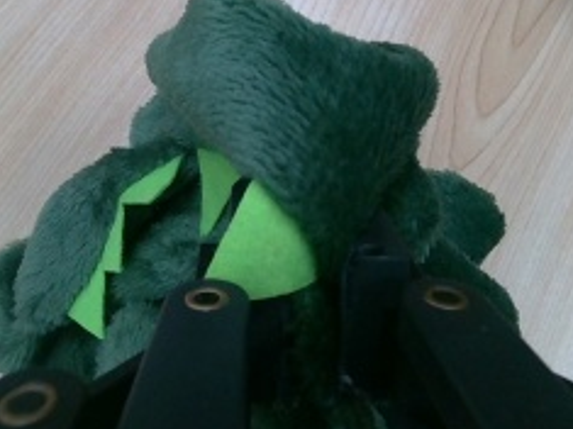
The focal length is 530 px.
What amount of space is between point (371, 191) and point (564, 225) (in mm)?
166

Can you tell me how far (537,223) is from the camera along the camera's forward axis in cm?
22.4

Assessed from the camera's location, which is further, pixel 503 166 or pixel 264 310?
pixel 503 166

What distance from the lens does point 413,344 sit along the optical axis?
7.0cm

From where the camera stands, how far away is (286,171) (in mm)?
84

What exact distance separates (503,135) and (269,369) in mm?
187

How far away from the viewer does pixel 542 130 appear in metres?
0.233

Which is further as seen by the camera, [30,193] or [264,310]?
[30,193]

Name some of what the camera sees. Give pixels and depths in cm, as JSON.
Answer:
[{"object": "green plush toy", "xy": [298, 110], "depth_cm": 8.5}]

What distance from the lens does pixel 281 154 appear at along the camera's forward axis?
8.4cm

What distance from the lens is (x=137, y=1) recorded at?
9.13 inches

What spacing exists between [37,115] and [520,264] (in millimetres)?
209

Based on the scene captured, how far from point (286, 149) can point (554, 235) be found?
0.177 m

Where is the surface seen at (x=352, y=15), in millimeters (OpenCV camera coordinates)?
(30, -90, 238)

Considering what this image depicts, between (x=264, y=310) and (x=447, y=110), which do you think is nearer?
(x=264, y=310)

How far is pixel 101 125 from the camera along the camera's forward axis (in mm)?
218

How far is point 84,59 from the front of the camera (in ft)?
0.735

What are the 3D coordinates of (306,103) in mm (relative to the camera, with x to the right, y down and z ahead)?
(3, -18, 85)
